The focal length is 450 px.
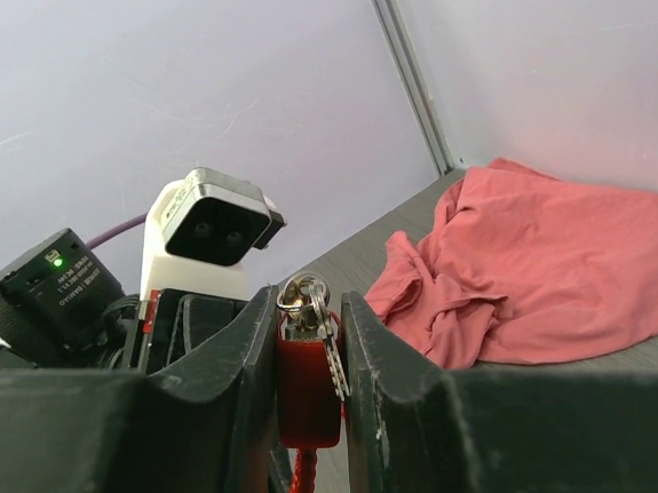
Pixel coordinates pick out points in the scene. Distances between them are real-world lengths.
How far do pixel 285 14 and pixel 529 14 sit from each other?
0.392 metres

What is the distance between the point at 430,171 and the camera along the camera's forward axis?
0.962 m

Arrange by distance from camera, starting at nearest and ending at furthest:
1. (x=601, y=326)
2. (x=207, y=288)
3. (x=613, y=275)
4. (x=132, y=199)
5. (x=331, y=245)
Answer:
(x=207, y=288) < (x=601, y=326) < (x=613, y=275) < (x=132, y=199) < (x=331, y=245)

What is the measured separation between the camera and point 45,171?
711 millimetres

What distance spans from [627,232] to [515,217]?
137 mm

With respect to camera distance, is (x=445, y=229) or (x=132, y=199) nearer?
(x=445, y=229)

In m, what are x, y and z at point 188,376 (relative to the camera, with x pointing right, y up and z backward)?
(-0.024, -0.022, -0.075)

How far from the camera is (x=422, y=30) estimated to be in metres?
0.784

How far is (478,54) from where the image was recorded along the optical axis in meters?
0.697

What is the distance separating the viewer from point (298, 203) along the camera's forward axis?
88.1cm

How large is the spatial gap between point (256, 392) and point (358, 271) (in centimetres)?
67.5

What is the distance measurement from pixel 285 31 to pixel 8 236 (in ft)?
1.900

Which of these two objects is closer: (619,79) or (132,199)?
(619,79)

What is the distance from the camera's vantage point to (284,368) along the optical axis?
116 mm

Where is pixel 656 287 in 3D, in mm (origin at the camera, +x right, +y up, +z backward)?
(335, -42, -465)

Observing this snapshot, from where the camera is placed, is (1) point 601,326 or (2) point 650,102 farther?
(2) point 650,102

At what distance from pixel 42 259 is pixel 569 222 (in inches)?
23.65

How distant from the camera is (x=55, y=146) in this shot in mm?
705

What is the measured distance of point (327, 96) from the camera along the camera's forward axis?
2.733ft

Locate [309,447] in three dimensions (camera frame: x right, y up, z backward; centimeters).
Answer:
(-0.5, -5.2, -11.5)

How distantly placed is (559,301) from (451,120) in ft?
1.551

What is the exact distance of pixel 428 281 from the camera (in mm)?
572

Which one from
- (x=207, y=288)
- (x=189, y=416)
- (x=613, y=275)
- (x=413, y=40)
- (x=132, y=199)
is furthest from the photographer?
(x=413, y=40)
